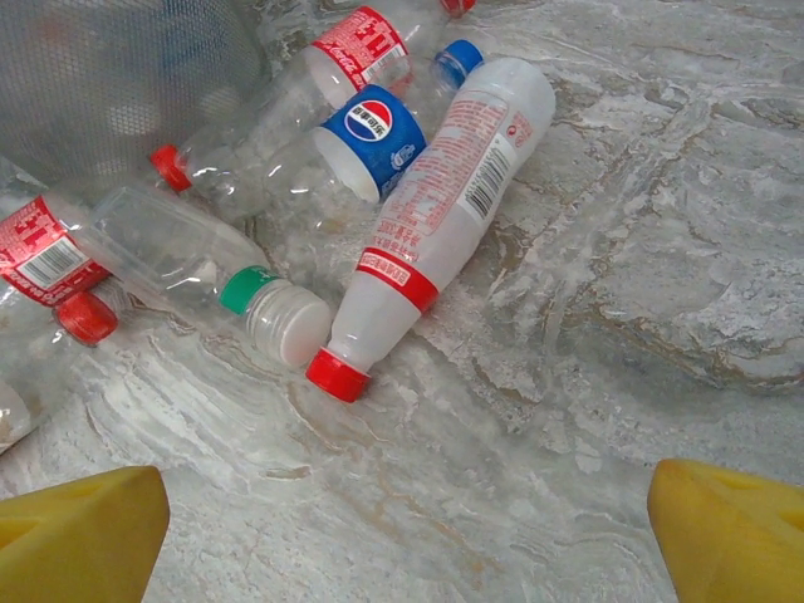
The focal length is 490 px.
Prompt: Find the white red-capped bottle. Give the pixel, then the depth in centimetres.
Response: (434, 214), 24.8 centimeters

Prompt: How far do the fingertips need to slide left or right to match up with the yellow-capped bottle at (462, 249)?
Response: No yellow-capped bottle in view, so I can't say.

